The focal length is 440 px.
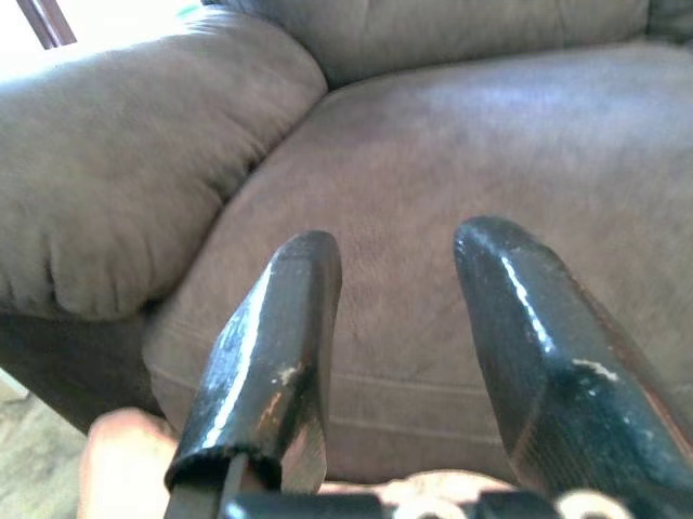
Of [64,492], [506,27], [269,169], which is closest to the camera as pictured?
[269,169]

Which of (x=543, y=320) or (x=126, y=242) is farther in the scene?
(x=126, y=242)

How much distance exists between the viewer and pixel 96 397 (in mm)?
401

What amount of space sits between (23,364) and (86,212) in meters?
0.225

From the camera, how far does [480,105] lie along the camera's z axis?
0.395 metres

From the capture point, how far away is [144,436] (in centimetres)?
36.3

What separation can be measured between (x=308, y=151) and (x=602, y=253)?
0.263m

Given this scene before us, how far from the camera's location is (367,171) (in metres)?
0.350

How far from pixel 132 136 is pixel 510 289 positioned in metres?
0.325

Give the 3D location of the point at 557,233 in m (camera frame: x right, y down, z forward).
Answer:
(0.130, -0.009, 0.262)

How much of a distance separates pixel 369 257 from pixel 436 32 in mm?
429

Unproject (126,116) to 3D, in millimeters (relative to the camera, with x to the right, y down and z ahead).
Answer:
(-168, -102, 332)

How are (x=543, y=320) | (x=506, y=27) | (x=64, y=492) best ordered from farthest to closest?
(x=64, y=492) > (x=506, y=27) > (x=543, y=320)

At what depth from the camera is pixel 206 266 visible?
0.325 meters

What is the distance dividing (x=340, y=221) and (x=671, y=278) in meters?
0.203

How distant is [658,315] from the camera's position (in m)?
0.229

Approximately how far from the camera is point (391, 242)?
0.954 ft

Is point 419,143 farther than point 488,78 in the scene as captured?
No

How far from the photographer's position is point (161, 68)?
1.324 feet

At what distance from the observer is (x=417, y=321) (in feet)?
0.865

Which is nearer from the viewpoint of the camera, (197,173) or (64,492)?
(197,173)

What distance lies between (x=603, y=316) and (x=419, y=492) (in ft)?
0.874

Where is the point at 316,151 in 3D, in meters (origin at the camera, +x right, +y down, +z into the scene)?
(-0.025, -0.090, 0.403)
